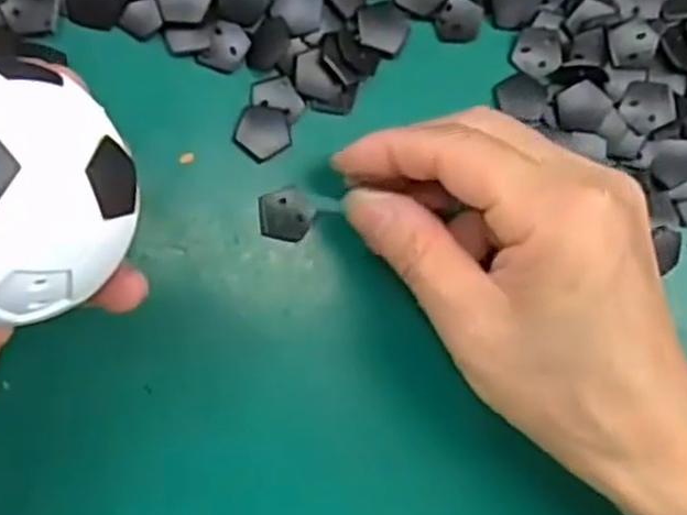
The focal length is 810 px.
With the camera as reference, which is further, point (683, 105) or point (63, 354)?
point (683, 105)

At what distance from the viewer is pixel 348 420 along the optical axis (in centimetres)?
28.9

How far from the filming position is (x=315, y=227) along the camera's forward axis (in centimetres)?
28.1

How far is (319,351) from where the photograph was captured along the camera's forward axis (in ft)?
0.942

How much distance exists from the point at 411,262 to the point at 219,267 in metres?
0.070

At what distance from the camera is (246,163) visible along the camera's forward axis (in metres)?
0.278

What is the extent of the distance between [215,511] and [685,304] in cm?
19.3

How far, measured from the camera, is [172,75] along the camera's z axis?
0.274 meters

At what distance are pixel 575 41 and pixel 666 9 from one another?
0.038 meters

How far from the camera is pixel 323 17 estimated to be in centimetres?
28.4

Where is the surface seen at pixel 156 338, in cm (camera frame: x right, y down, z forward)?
(-6.3, 2.7, 27.0)

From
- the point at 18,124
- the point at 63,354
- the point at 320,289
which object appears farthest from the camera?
the point at 320,289

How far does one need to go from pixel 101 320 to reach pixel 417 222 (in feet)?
0.354

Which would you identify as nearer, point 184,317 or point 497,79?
point 184,317

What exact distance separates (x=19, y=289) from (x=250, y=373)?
0.115m

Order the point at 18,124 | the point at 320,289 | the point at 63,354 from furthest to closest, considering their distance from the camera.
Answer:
the point at 320,289 > the point at 63,354 > the point at 18,124

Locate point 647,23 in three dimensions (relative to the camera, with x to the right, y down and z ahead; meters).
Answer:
(0.111, -0.086, 0.309)

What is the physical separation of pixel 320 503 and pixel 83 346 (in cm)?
9.9

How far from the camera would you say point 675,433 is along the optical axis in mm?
229

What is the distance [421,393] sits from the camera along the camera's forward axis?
0.294 metres

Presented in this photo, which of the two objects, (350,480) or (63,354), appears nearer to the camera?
(63,354)

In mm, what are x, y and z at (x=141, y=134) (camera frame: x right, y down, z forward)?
(-69, -41, 271)

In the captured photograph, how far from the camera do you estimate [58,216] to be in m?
0.176
